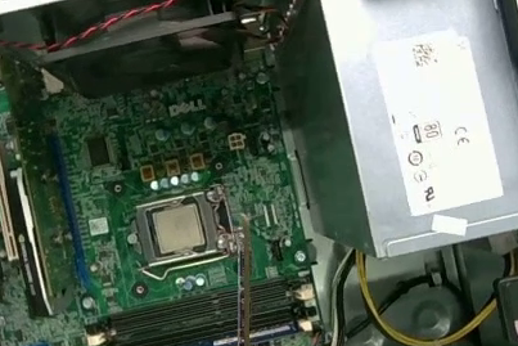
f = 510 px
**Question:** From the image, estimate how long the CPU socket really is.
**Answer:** ~6.5 cm

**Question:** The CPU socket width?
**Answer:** ~4.6 cm

